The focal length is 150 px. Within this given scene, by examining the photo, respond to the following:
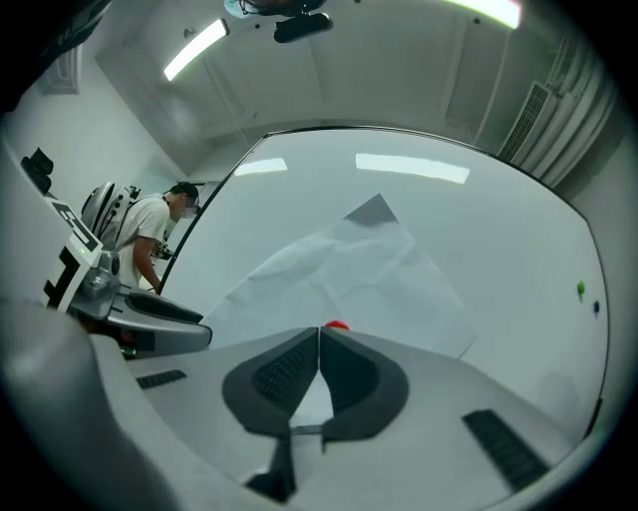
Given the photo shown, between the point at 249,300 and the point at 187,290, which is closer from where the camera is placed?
the point at 249,300

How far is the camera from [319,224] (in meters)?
0.204

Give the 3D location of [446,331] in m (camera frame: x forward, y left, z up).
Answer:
(0.117, -0.131, -0.080)

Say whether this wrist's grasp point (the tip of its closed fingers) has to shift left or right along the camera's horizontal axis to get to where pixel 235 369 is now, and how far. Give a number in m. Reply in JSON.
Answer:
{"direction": "left", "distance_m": 0.027}

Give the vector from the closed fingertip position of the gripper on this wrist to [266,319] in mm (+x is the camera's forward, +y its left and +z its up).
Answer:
(53, 53, -23)

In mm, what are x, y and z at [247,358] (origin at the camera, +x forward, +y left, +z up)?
(56, 32, -48)

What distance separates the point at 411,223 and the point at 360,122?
6.805 ft

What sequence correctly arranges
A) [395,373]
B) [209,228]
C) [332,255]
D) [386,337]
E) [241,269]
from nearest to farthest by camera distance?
[395,373], [386,337], [332,255], [241,269], [209,228]

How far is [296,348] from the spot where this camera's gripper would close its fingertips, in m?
0.032

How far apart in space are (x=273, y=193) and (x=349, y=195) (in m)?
0.135

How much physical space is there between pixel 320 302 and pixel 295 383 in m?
0.090

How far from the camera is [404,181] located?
0.208 m

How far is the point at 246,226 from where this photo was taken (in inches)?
9.22

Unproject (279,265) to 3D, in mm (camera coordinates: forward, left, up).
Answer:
(181, 48, -15)

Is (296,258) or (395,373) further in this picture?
(296,258)

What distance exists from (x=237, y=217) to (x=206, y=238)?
0.076m

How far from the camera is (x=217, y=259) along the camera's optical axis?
218 millimetres

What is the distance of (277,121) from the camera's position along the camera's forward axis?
5.714 ft

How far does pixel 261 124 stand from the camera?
1.830 metres

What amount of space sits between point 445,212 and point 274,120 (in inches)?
102.19

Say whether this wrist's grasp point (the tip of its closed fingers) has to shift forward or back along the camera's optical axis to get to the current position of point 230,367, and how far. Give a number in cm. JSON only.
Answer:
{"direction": "back", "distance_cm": 5.8}

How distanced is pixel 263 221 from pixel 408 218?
0.212 metres

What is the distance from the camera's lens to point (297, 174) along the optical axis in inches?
10.45

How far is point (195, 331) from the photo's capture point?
0.389 ft

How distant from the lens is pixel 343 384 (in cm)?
7.1

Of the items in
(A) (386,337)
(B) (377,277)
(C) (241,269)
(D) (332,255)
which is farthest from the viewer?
(C) (241,269)

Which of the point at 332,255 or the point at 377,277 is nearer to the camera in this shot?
the point at 377,277
